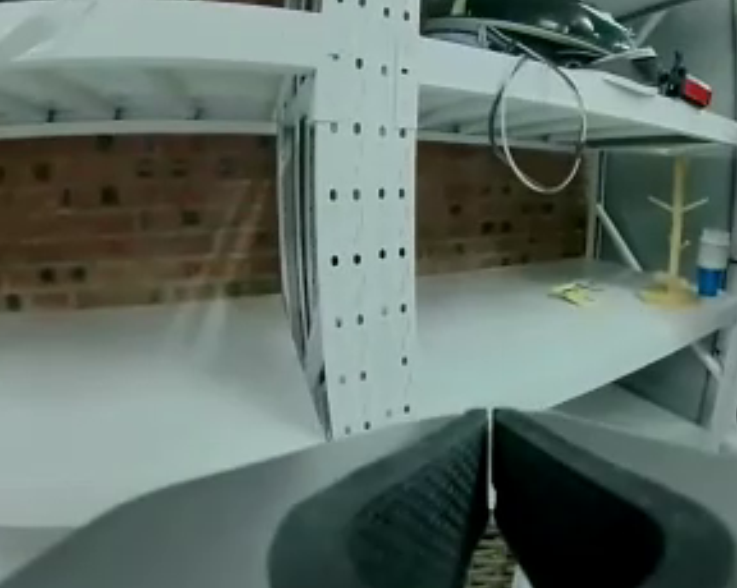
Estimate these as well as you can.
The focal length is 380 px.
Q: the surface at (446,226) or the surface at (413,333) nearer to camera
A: The surface at (413,333), I think.
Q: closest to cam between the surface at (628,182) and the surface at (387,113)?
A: The surface at (387,113) is closest.
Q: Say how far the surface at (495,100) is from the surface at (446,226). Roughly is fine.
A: Around 743 mm, point to point.
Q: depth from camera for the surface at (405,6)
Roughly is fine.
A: Approximately 314 mm.
